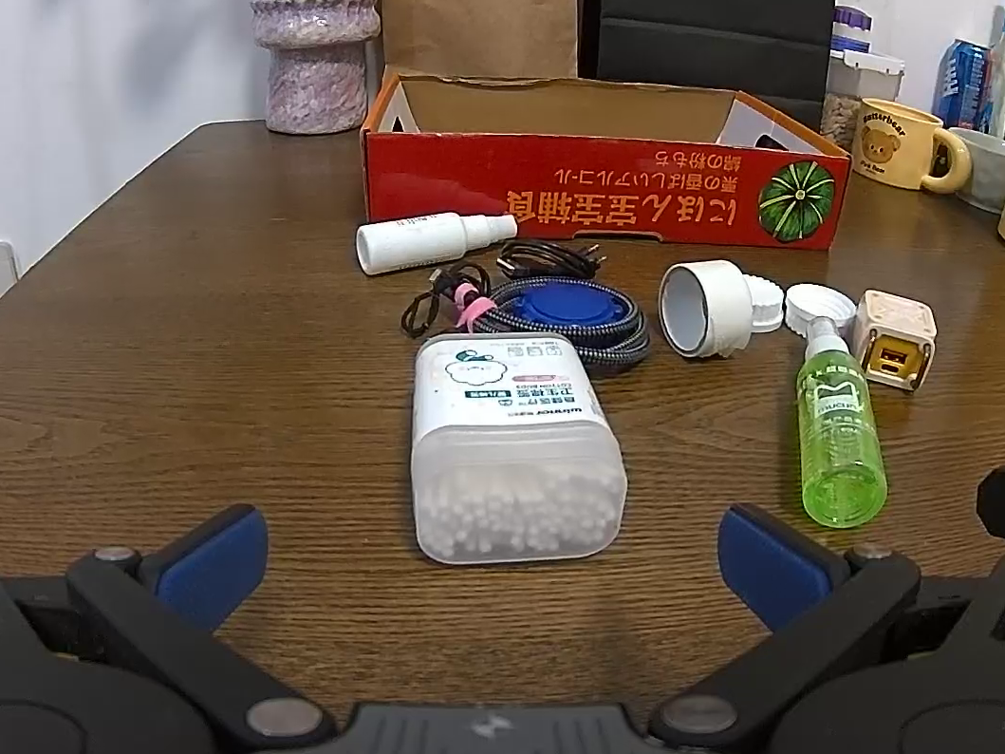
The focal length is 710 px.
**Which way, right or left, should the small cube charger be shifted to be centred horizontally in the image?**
Left.

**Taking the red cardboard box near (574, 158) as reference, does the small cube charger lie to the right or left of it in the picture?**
Right.

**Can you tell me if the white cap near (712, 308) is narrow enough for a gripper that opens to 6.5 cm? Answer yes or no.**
Yes.

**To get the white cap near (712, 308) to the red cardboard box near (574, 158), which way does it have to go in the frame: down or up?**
Up.

